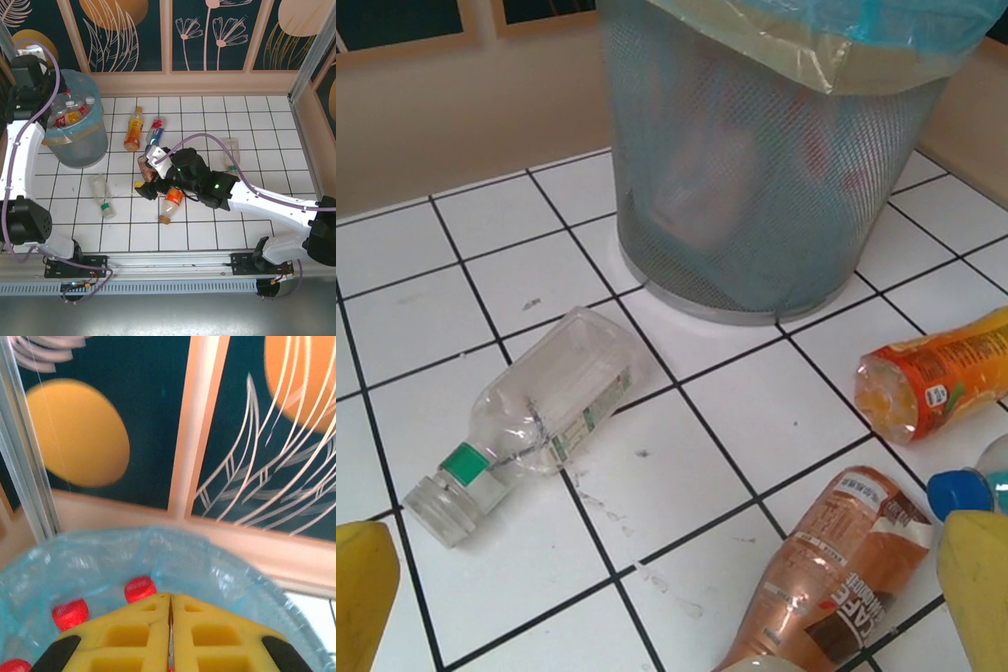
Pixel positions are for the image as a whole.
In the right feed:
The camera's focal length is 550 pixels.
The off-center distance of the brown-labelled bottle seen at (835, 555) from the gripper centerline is 8.7 cm right.
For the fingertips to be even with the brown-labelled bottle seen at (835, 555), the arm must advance 12.7 cm.
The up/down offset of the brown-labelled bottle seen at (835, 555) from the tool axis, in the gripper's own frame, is 14.2 cm down.
